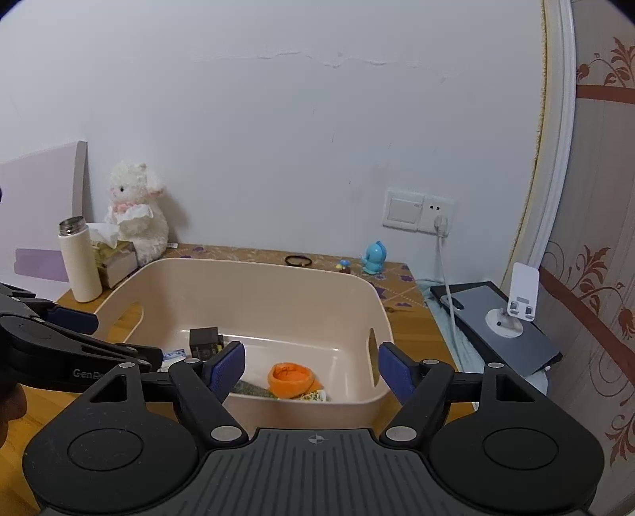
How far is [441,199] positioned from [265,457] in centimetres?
71.9

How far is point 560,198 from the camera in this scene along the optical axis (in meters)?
0.572

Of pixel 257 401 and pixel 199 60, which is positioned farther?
pixel 199 60

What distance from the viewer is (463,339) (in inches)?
22.64

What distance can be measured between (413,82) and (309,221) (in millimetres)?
412

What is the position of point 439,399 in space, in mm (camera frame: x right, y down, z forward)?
(34, 33, 72)

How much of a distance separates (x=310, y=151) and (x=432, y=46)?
1.279ft

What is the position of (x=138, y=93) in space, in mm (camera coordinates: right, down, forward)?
(-433, -449, 516)

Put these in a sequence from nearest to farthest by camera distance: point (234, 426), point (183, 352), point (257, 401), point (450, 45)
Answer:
point (234, 426)
point (257, 401)
point (183, 352)
point (450, 45)

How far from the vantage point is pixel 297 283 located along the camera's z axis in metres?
0.387

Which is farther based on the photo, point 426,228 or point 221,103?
point 426,228

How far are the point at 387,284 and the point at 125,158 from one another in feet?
2.348

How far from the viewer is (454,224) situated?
0.689 m

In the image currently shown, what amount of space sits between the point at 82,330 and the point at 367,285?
31.1cm

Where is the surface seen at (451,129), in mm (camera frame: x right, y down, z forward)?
(312, -347, 574)

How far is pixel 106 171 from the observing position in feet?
1.992

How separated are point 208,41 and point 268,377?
2.256 ft

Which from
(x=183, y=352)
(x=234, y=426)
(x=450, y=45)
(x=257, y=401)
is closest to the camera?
(x=234, y=426)

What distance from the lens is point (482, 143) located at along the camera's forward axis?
1.914ft

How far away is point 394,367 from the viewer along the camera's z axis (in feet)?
0.390

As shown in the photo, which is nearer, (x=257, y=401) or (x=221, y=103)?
(x=257, y=401)

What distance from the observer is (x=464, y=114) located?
55.3cm

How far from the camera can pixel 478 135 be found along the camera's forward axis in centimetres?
57.5
